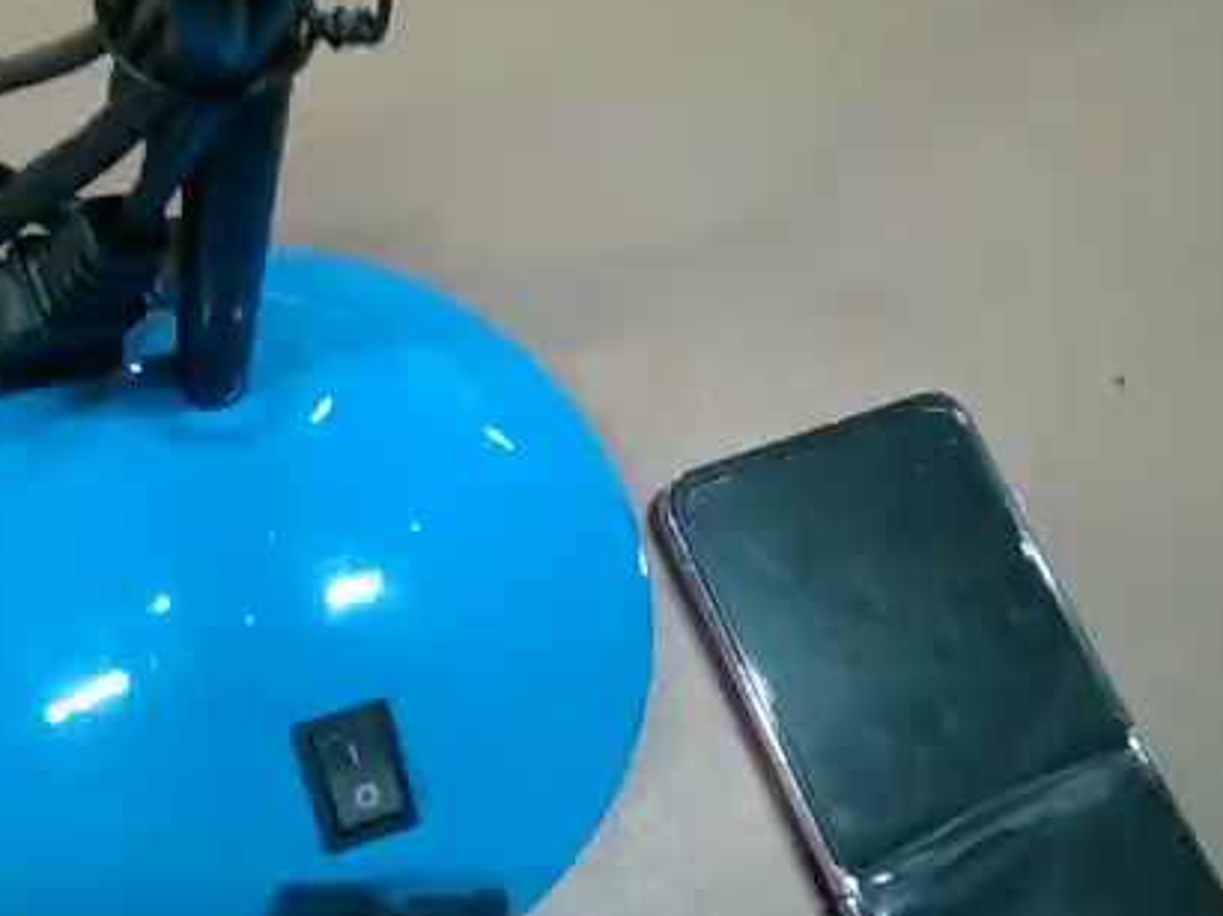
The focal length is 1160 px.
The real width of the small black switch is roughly 15 millimetres.
